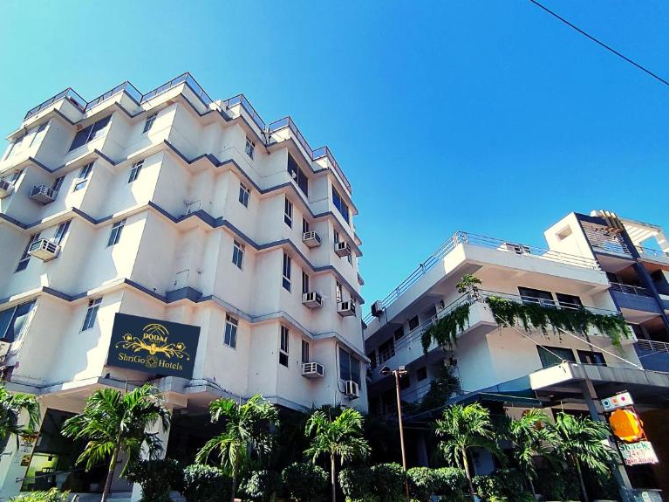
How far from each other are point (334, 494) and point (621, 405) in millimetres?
11092

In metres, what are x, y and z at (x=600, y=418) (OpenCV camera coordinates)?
(10.20, 6.44, 16.75)

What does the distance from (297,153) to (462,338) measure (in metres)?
13.8

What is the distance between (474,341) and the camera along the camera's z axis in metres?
21.0

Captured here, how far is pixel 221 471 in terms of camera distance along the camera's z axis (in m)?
12.0

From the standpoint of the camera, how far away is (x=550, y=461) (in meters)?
15.0

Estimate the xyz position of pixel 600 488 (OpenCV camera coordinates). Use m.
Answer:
(9.48, 8.49, 15.58)

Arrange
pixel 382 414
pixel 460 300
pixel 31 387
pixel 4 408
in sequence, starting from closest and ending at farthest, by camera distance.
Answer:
1. pixel 4 408
2. pixel 31 387
3. pixel 460 300
4. pixel 382 414

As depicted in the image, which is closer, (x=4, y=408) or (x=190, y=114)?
(x=4, y=408)

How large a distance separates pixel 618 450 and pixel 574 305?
894 cm

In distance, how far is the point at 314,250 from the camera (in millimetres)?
23674

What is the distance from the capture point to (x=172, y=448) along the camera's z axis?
17546 millimetres

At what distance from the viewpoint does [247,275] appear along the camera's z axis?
64.1 ft

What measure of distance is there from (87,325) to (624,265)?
95.6ft

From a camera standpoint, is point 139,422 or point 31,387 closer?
point 139,422

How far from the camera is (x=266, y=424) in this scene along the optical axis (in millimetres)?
13196

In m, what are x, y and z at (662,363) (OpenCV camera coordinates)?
(16.85, 5.80, 22.60)

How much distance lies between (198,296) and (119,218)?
17.6 ft

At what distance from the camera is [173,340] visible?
14.8m

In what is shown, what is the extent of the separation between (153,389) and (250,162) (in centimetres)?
1387

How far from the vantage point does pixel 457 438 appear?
1437 centimetres

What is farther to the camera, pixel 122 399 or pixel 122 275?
pixel 122 275

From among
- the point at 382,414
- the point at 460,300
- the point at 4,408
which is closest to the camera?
the point at 4,408
